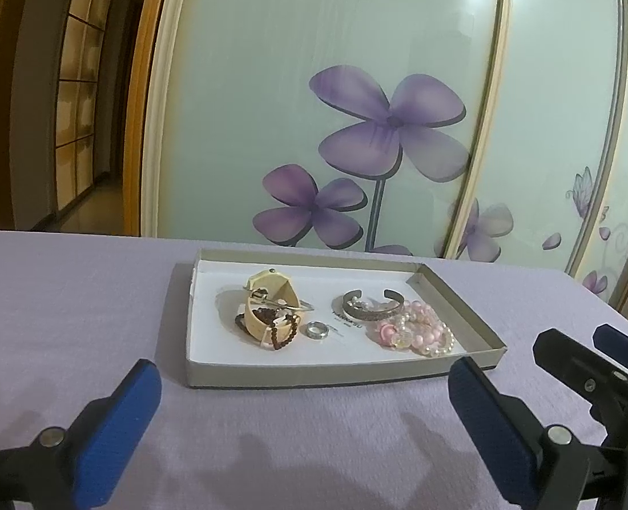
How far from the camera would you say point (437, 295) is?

422mm

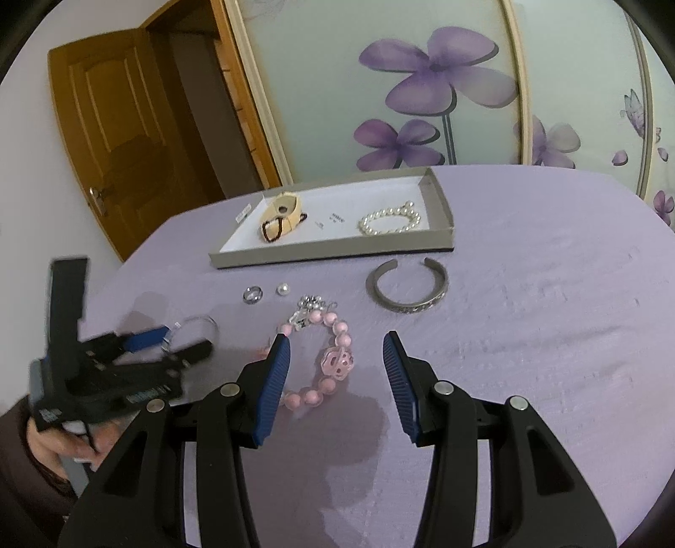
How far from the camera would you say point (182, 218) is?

577mm

